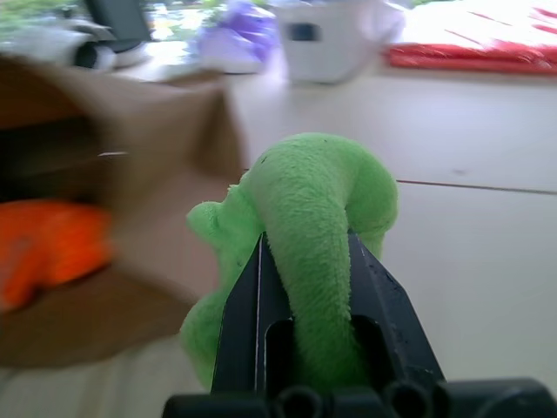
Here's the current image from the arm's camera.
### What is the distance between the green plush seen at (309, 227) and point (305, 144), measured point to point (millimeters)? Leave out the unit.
32

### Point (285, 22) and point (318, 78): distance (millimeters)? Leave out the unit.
73

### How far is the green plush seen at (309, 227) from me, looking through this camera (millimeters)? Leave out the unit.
69

